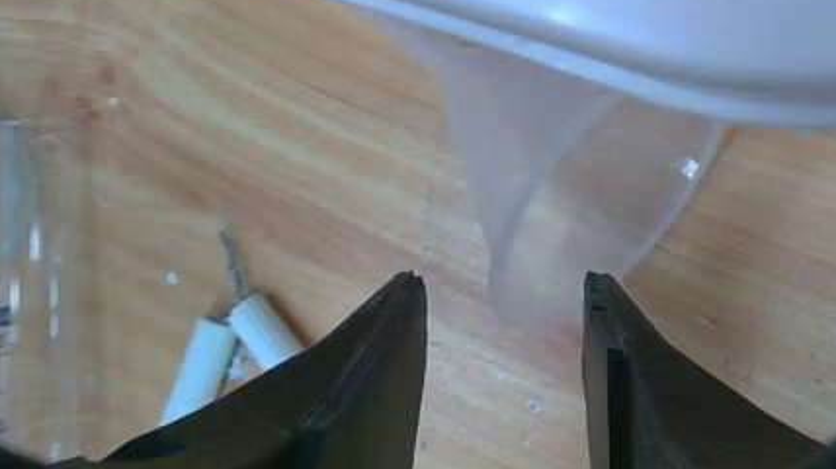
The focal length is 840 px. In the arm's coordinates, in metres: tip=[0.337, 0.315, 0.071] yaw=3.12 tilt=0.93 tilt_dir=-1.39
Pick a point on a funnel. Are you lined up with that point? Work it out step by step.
Funnel: pixel (588, 161)
Going straight down, the gripper lands at: (566, 278)
Error right in the picture ≈ 0.005 m
Error up in the picture ≈ 0.027 m
Picture right, in the arm's axes = (cos(yaw), sin(yaw)) = (cos(3.12), sin(3.12)) = (-1.000, 0.022)
Picture up, in the arm's axes = (-sin(yaw), cos(yaw)) = (-0.022, -1.000)
Move = error right * picture right + error up * picture up = 0.005 * (-1.000, 0.022) + 0.027 * (-0.022, -1.000) = (-0.006, -0.027) m
New position = tip + move = (0.337, 0.315) + (-0.006, -0.027) = (0.331, 0.288) m
Length of the move = sqrt((-0.006)^2 + (-0.027)^2) = 0.028 m
Lined up (within 0.02 m)? 0.028 >= 0.02, so no
